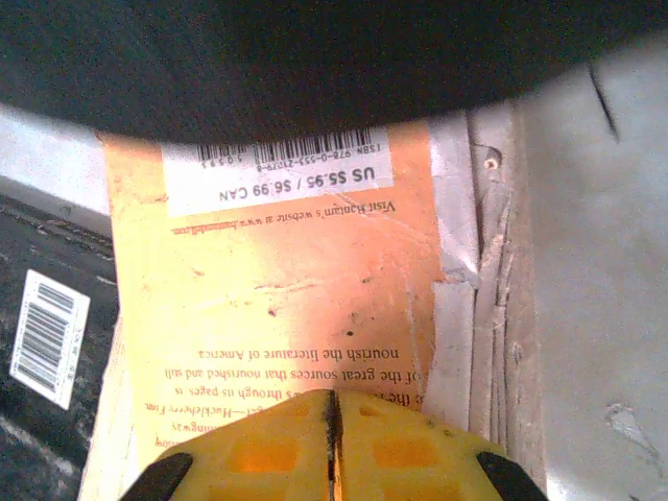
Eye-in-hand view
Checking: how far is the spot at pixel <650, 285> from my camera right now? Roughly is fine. It's about 9 centimeters away.
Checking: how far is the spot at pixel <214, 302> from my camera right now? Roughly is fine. It's about 10 centimeters away.
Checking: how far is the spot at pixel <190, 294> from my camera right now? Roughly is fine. It's about 10 centimeters away.
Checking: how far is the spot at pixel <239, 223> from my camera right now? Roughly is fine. It's about 10 centimeters away.
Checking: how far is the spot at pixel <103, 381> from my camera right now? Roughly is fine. It's about 12 centimeters away.
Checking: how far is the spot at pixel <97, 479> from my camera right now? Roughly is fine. It's about 13 centimeters away.
